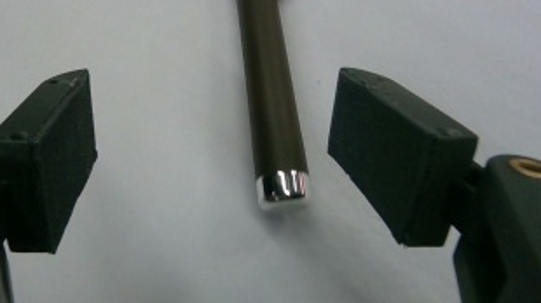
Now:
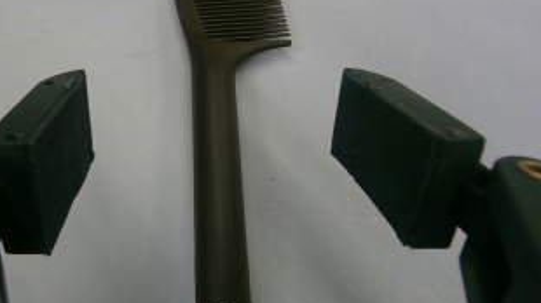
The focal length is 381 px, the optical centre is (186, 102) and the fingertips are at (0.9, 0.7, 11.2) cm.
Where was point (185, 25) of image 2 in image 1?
out of view
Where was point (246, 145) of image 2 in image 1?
[294, 57]
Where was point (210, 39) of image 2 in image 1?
out of view
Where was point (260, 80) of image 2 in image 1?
[301, 4]
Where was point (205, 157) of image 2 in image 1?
[255, 63]
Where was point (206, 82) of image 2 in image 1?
[252, 7]
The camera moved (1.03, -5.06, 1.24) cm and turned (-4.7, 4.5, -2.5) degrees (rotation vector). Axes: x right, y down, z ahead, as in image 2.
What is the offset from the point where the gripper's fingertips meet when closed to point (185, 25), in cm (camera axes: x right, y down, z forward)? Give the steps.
In image 1: out of view, so can't triangulate
Depth ≈ 17.7 cm
Right of the camera = (x − centre x) × depth / focal length = (185 − 186) × 17.7 / 381 = 0.0 cm
Down from the camera = (y − centre y) × depth / focal length = (25 − 102) × 17.7 / 381 = -3.6 cm
Offset = (right, down, depth) − fingertips = (0.0, -3.6, 17.7) − (0.9, 0.7, 11.2) = (-0.9, -4.3, 6.5) cm
Between the fingers? no
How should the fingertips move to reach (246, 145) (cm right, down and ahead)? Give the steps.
In image 1: (294, 57)
Lens distortion: small
Without the rotation = (294, 57) rotated by (4.7, -4.5, 2.5) degrees = (266, 30)
Disparity in y = 30 − 145 = -115 px
Pixels from centre = 30 − 102 = -72 px
Depth = (focal length × move down − pixels from centre × move ahead) / disparity = (381 × (-5.06) − (-72) × 1.24) / (-115) = (-1927.86 − (-89.28)) / (-115) = -1838.58 / (-115) = 16.0 cm
Right of the camera = (x − centre x) × depth / focal length = (246 − 186) × 16.0 / 381 = 2.5 cm
Down from the camera = (y − centre y) × depth / focal length = (145 − 102) × 16.0 / 381 = 1.8 cm
Offset = (right, down, depth) − fingertips = (2.5, 1.8, 16.0) − (0.9, 0.7, 11.2) = (1.6, 1.1, 4.8) cm
Between the fingers? no
